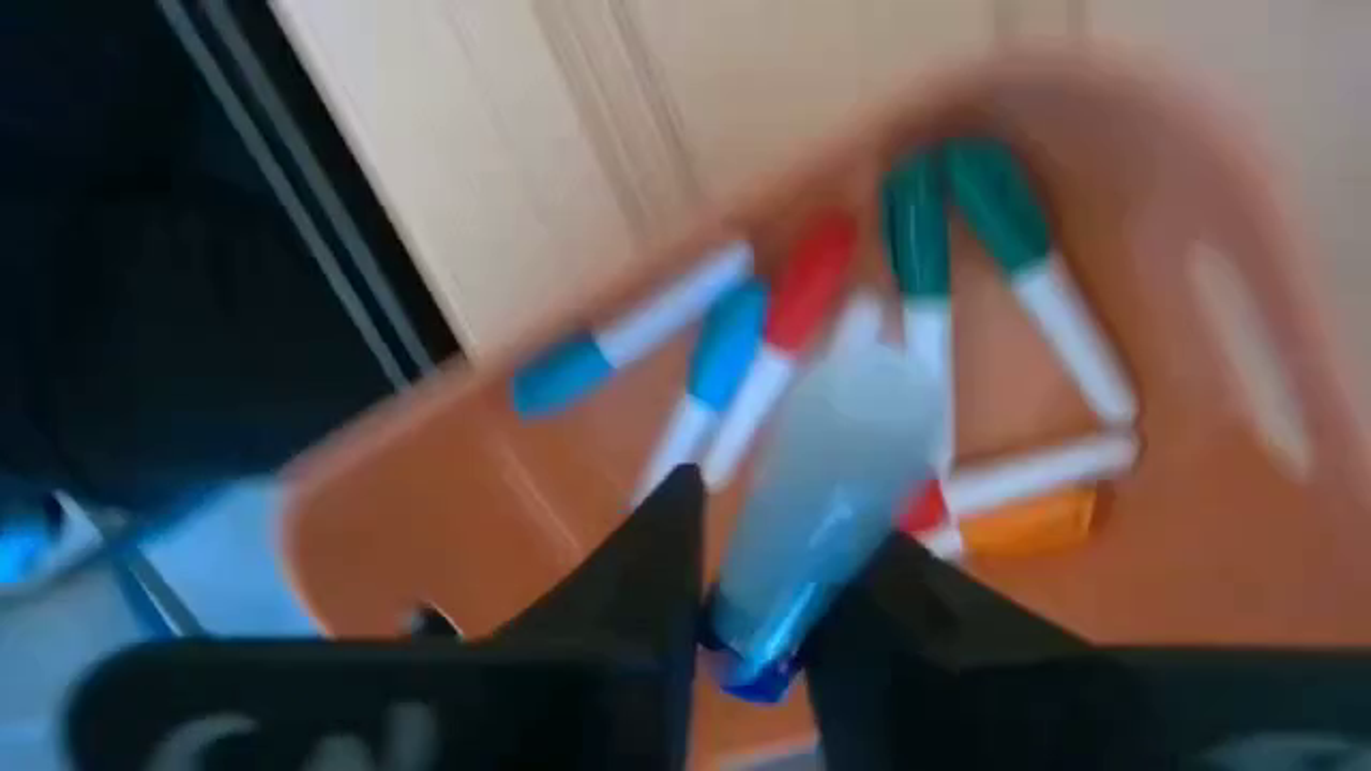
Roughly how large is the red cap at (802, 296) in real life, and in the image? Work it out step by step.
True size ~ 3.9 cm
Opposite edges: (776, 347), (846, 215)
Apparent size = sqrt((846 - 776)**2 + (347 - 215)**2) = 149 px
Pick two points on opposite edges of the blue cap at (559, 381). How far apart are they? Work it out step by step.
True size ~ 1.6 cm
Opposite edges: (543, 356), (572, 401)
Apparent size = sqrt((572 - 543)**2 + (401 - 356)**2) = 54 px
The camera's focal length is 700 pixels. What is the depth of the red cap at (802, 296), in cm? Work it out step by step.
Distance = focal length * true size / apparent size = 700 * 3.9 / 149 = 18.3 cm
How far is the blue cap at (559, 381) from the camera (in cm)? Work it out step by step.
Distance = focal length * true size / apparent size = 700 * 1.6 / 54 = 20.7 cm
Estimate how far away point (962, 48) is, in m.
0.164
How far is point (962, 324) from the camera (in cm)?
18.6
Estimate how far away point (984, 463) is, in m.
0.199
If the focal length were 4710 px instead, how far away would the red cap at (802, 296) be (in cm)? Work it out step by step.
Distance = focal length * true size / apparent size = 4710 * 3.9 / 149 = 123.3 cm
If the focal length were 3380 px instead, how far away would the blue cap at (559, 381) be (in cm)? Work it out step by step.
Distance = focal length * true size / apparent size = 3380 * 1.6 / 54 = 100.1 cm
